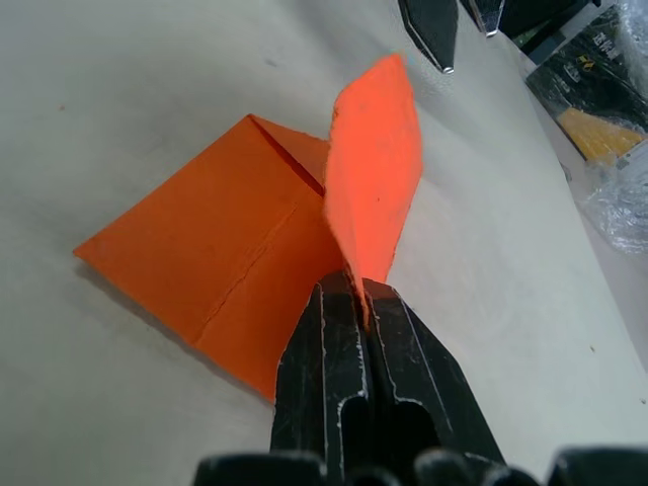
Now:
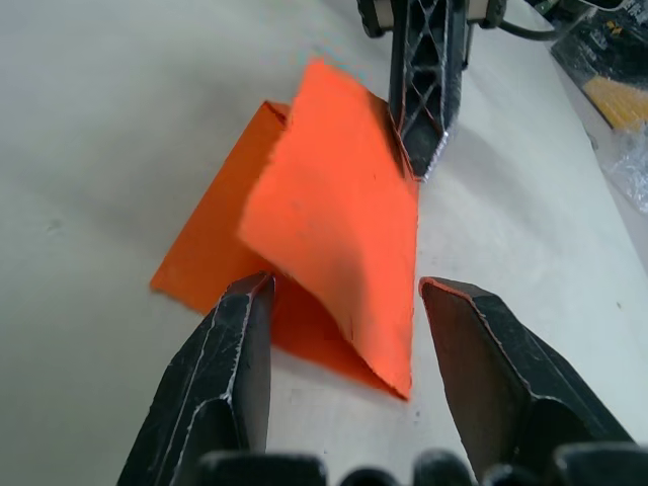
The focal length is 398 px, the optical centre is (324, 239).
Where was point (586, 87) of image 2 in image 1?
[560, 119]
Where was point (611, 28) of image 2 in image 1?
[583, 62]
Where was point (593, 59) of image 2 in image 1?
[567, 91]
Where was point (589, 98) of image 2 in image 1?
[563, 130]
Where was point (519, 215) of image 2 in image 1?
[489, 249]
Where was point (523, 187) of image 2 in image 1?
[494, 219]
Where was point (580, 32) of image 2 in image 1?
[554, 65]
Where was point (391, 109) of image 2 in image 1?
moved
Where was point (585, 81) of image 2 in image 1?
[559, 113]
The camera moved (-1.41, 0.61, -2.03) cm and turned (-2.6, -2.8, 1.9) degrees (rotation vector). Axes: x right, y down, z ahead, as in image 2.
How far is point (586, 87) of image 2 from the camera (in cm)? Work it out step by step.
Match in image 1: (560, 119)
Lens distortion: small
Corrected for the turn = (560, 119) rotated by (2.6, 2.8, -1.9) degrees = (586, 86)
Disparity in y = 86 − 87 = -1 px, too small to triangulate
Estimated depth ≈ 46.6 cm
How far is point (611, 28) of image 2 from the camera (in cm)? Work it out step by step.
Match in image 1: (583, 62)
Lens distortion: small
Corrected for the turn = (583, 62) rotated by (2.6, 2.8, -1.9) degrees = (611, 24)
Disparity in y = 24 − 28 = -4 px, too small to triangulate
Estimated depth ≈ 44.0 cm
